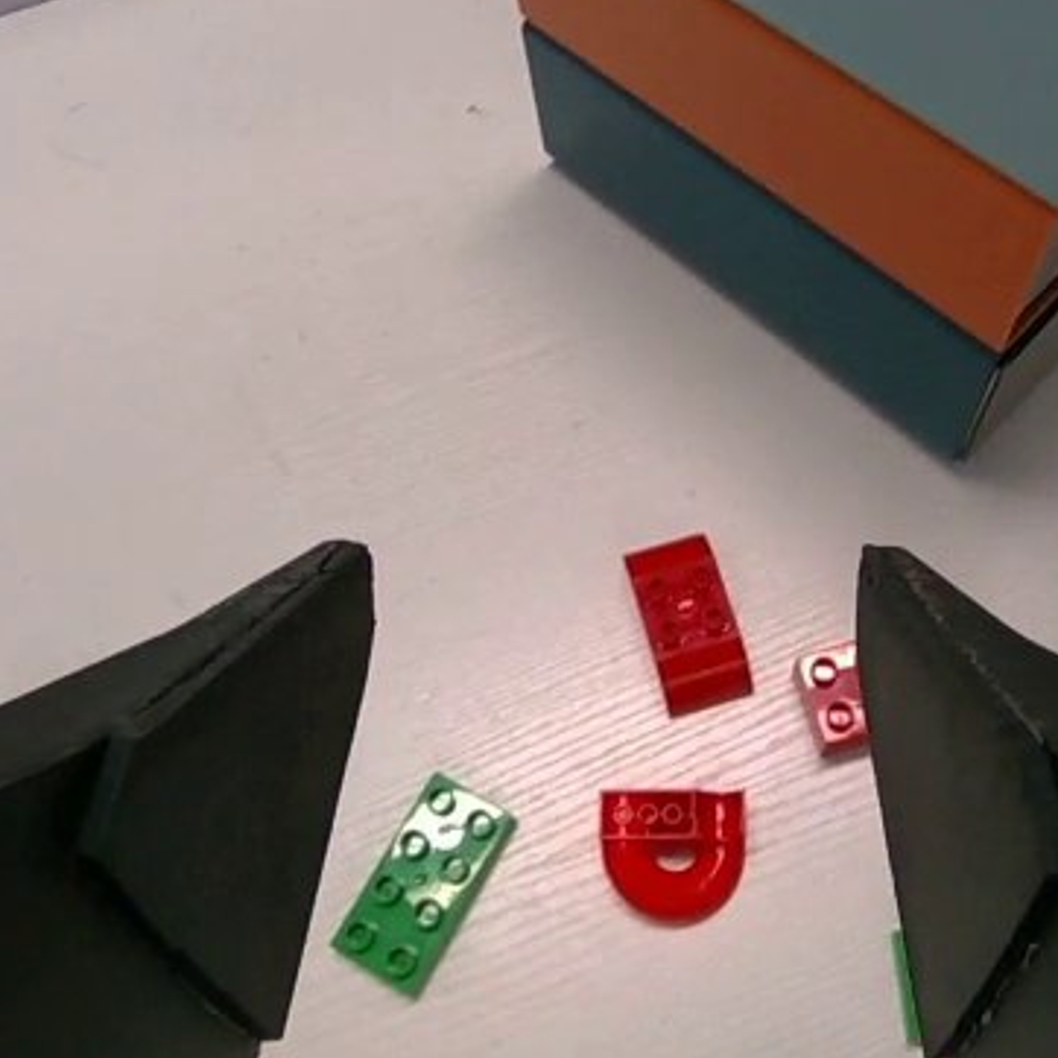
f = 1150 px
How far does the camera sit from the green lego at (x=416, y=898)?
That's 0.373 m.
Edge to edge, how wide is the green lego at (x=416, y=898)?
About 0.033 m across.
